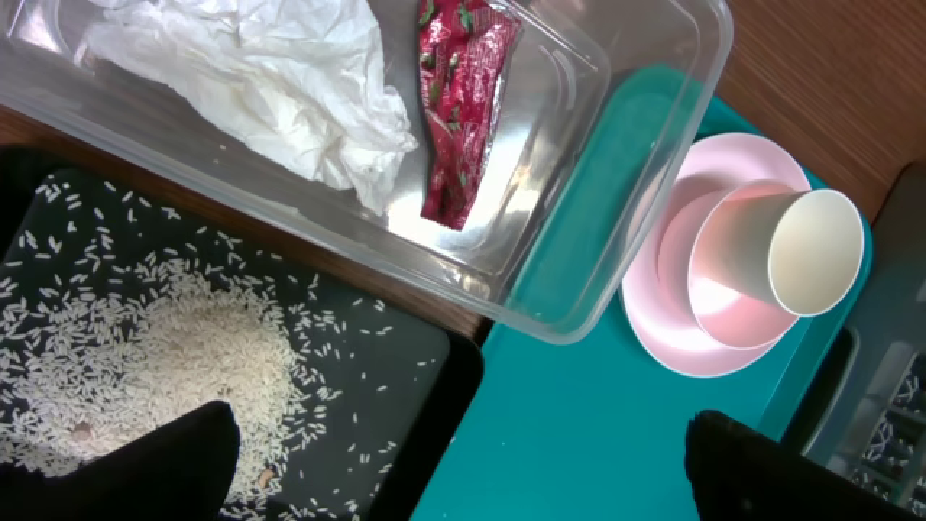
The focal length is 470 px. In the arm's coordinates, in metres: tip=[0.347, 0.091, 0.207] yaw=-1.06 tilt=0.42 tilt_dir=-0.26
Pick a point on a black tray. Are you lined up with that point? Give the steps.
Black tray: pixel (410, 414)
Spot straight below the gripper: (364, 265)
Error right in the image ≈ 0.029 m
Error up in the image ≈ -0.107 m
Image right, in the arm's axes = (cos(yaw), sin(yaw)) = (cos(-1.06), sin(-1.06)) = (0.489, -0.872)
Image up, in the arm's axes = (-sin(yaw), cos(yaw)) = (0.872, 0.489)
Move = error right × image right + error up × image up = 0.029 × (0.489, -0.872) + (-0.107) × (0.872, 0.489) = (-0.079, -0.078) m
Target = tip + move = (0.347, 0.091) + (-0.079, -0.078) = (0.268, 0.013) m
Length of the move = √((-0.079)² + (-0.078)²) = 0.111 m
Lined up (within 0.02 m)? 0.111 ≥ 0.02, so no
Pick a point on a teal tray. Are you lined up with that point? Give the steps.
Teal tray: pixel (567, 449)
Spot straight below the gripper: (364, 265)
Error right in the image ≈ 0.152 m
Error up in the image ≈ -0.153 m
Image right, in the arm's axes = (cos(yaw), sin(yaw)) = (cos(-1.06), sin(-1.06)) = (0.489, -0.872)
Image up, in the arm's axes = (-sin(yaw), cos(yaw)) = (0.872, 0.489)
Move = error right × image right + error up × image up = 0.152 × (0.489, -0.872) + (-0.153) × (0.872, 0.489) = (-0.059, -0.207) m
Target = tip + move = (0.347, 0.091) + (-0.059, -0.207) = (0.288, -0.116) m
Length of the move = √((-0.059)² + (-0.207)²) = 0.215 m
Lined up (within 0.02 m)? 0.215 ≥ 0.02, so no
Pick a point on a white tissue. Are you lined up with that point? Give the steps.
White tissue: pixel (271, 62)
Spot straight below the gripper: (364, 265)
Error right in the image ≈ -0.046 m
Error up in the image ≈ 0.110 m
Image right, in the arm's axes = (cos(yaw), sin(yaw)) = (cos(-1.06), sin(-1.06)) = (0.489, -0.872)
Image up, in the arm's axes = (-sin(yaw), cos(yaw)) = (0.872, 0.489)
Move = error right × image right + error up × image up = -0.046 × (0.489, -0.872) + 0.110 × (0.872, 0.489) = (0.073, 0.094) m
Target = tip + move = (0.347, 0.091) + (0.073, 0.094) = (0.420, 0.185) m
Length of the move = √(0.073² + 0.094²) = 0.119 m
Lined up (within 0.02 m)? 0.119 ≥ 0.02, so no
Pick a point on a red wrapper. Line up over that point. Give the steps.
Red wrapper: pixel (468, 34)
Spot straight below the gripper: (364, 265)
Error right in the image ≈ 0.055 m
Error up in the image ≈ 0.132 m
Image right, in the arm's axes = (cos(yaw), sin(yaw)) = (cos(-1.06), sin(-1.06)) = (0.489, -0.872)
Image up, in the arm's axes = (-sin(yaw), cos(yaw)) = (0.872, 0.489)
Move = error right × image right + error up × image up = 0.055 × (0.489, -0.872) + 0.132 × (0.872, 0.489) = (0.142, 0.017) m
Target = tip + move = (0.347, 0.091) + (0.142, 0.017) = (0.489, 0.108) m
Length of the move = √(0.142² + 0.017²) = 0.143 m
Lined up already (within 0.02 m)? 0.143 ≥ 0.02, so no
